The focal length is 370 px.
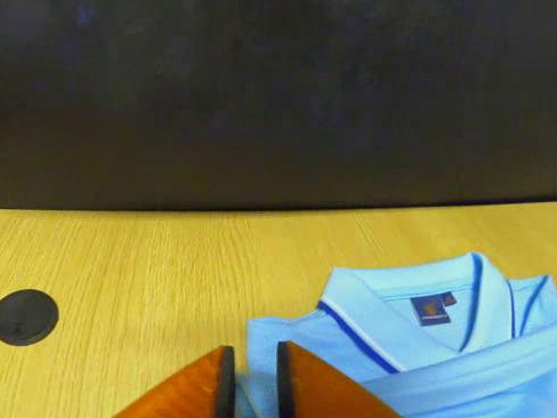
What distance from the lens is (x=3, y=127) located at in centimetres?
21.1

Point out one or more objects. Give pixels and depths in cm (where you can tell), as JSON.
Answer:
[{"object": "light blue polo shirt", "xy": [515, 398]}, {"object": "wooden table", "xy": [127, 296], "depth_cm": 21.1}, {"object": "collar", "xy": [436, 307]}]

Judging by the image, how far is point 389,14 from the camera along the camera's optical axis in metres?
0.22

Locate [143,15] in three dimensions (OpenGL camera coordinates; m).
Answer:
(-0.085, 0.140, -0.191)

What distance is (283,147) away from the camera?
269 mm

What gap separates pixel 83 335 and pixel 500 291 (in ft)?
0.92

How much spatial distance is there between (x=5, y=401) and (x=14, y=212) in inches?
7.84

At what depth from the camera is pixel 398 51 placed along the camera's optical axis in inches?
9.25

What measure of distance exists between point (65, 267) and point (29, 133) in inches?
4.59

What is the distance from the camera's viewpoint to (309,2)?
205mm

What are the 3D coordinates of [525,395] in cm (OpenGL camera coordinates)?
(15.1, -12.9, -15.6)

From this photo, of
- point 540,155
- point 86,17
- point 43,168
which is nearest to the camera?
point 86,17

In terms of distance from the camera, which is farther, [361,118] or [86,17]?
[361,118]

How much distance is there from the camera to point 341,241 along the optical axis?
27.6cm

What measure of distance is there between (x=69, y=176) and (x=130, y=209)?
0.06 m

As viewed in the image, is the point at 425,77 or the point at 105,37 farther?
the point at 425,77

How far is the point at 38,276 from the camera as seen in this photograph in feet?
0.69

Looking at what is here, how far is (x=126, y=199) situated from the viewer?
0.27 m
